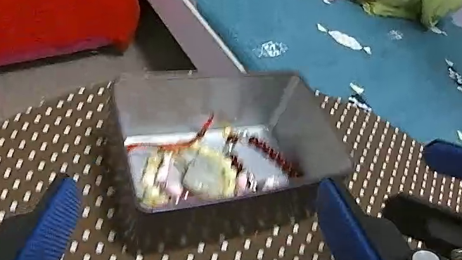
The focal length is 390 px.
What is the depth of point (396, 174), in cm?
32.5
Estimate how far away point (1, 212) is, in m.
0.22
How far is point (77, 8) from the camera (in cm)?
116.9
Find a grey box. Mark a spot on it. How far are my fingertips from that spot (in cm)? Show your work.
Where the fingertips would meet: at (197, 180), depth: about 13.1 cm
Grey box: at (164, 106), depth: about 27.1 cm
Forward = object depth - fingertip depth = 27.1 - 13.1 = 14.0 cm
Right of the fingertips: about -2.3 cm
Down from the fingertips: about -1.5 cm
Total distance = sqrt(forward^2 + right^2 + down^2) = sqrt(14.0^2 + (-2.3)^2 + (-1.5)^2) = 14.3 cm
